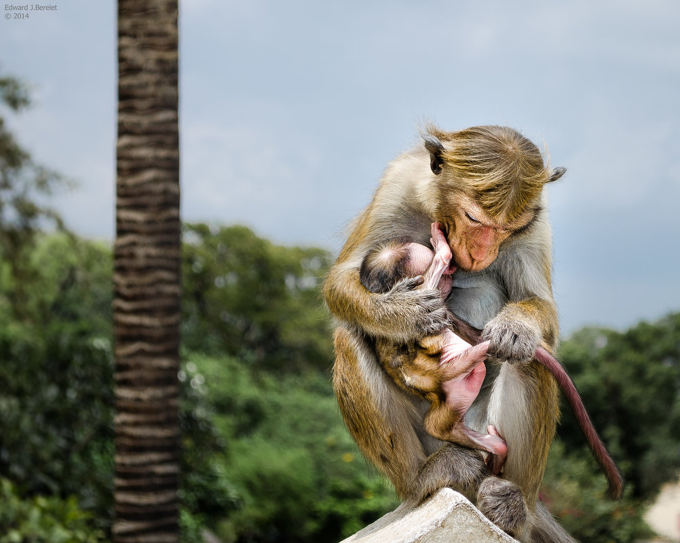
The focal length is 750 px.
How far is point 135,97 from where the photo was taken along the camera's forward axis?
17.6 ft

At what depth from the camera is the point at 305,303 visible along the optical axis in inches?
852

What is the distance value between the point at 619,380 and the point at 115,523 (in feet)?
41.4

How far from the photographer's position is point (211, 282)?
21281 millimetres

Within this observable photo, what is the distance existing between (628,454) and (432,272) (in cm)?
1452

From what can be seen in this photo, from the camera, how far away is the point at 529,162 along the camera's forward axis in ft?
10.6

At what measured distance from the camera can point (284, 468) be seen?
48.7 feet

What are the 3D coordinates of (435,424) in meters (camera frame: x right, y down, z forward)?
(0.42, 0.68, 3.33)

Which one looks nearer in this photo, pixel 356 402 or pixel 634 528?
pixel 356 402

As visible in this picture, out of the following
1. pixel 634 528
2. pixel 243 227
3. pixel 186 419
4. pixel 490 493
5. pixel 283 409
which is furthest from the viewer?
pixel 243 227

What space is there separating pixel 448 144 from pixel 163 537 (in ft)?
12.2

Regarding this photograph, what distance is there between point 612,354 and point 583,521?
4.10 meters

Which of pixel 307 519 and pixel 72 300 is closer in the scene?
pixel 307 519

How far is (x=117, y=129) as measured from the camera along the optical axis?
5504 mm

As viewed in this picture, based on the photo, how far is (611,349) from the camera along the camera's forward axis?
1599cm

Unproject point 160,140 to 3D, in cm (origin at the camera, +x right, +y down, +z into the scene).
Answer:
(-129, -94, 538)

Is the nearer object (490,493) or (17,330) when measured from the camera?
(490,493)

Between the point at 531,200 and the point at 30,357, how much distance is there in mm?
9295

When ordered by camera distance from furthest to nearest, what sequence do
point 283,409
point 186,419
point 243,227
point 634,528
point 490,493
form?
point 243,227
point 283,409
point 634,528
point 186,419
point 490,493

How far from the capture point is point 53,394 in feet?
34.4

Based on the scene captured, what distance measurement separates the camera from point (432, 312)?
3.22m

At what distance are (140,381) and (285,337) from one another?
52.9 feet

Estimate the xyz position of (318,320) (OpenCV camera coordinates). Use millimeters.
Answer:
(-615, 1425, 21609)
